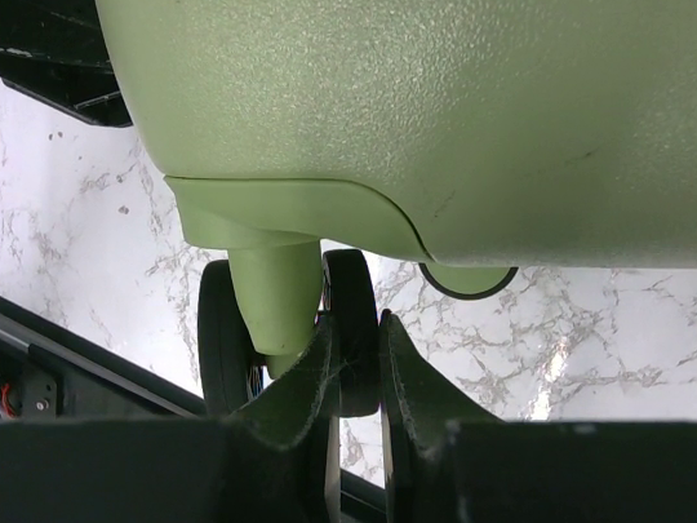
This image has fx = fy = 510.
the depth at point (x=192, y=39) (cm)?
10.5 centimeters

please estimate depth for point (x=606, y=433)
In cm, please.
3.4 centimeters

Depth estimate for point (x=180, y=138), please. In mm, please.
119 millimeters

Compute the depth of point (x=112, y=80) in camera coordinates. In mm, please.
210 millimeters

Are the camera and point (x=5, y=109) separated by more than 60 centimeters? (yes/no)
no

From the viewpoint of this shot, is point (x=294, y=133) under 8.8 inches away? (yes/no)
yes

